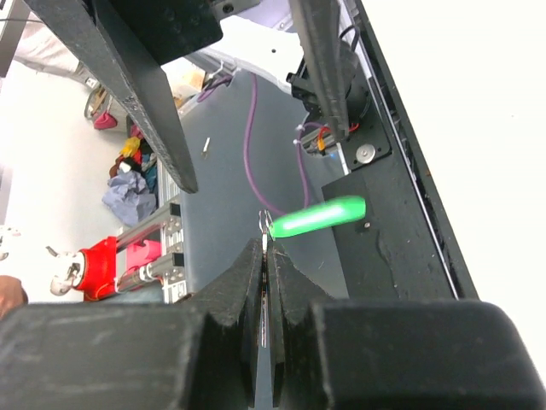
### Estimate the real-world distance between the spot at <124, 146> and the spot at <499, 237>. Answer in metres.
roughly 2.70 m

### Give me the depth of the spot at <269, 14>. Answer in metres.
It's about 0.68 m away.

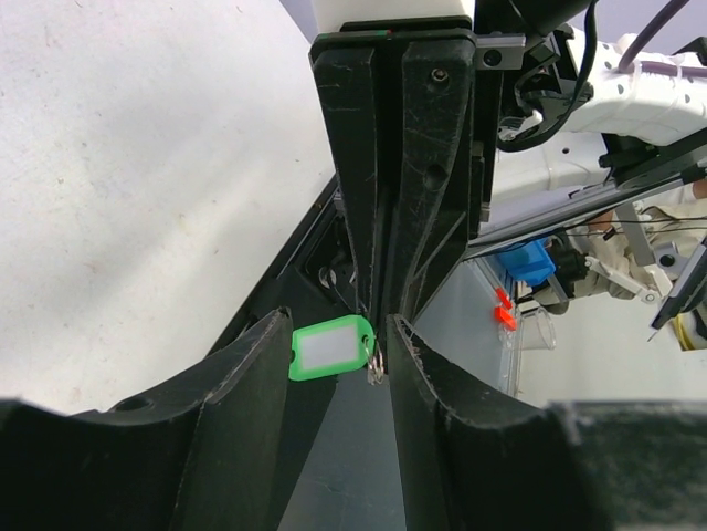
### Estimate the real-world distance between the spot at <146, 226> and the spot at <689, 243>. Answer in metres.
roughly 0.86 m

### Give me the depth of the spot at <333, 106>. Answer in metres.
It's about 0.16 m away.

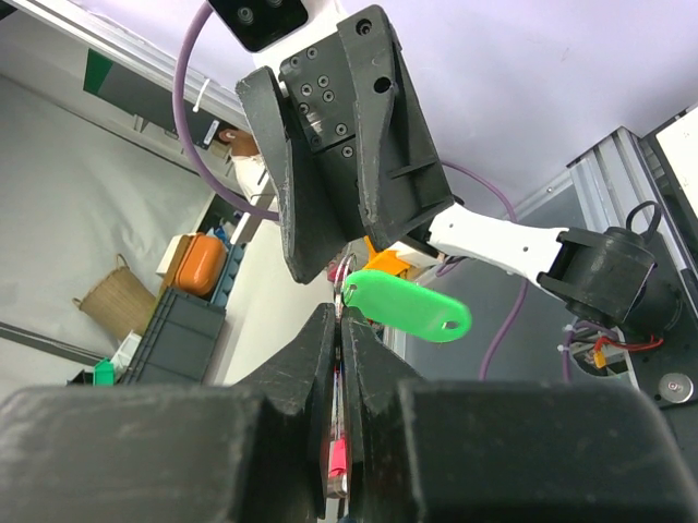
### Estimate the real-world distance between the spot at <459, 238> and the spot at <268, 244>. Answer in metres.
roughly 2.37 m

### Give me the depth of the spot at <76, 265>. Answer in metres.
It's about 2.38 m away.

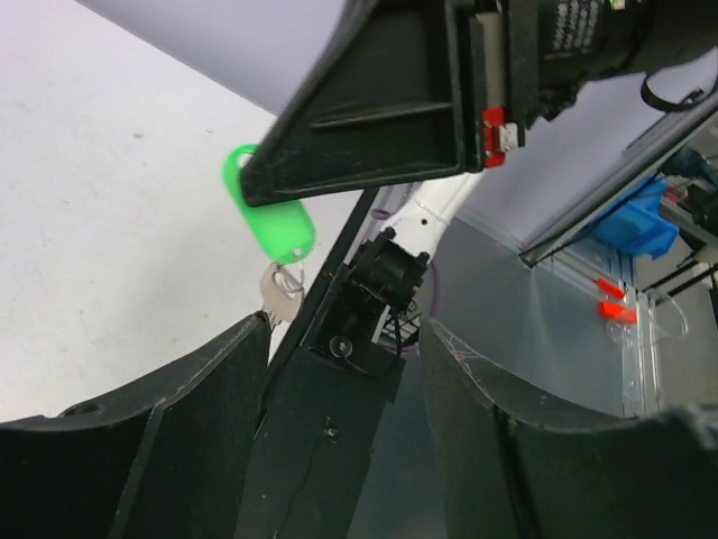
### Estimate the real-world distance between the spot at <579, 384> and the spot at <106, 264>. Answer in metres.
roughly 0.70 m

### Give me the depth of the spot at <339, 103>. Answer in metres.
It's about 0.15 m away.

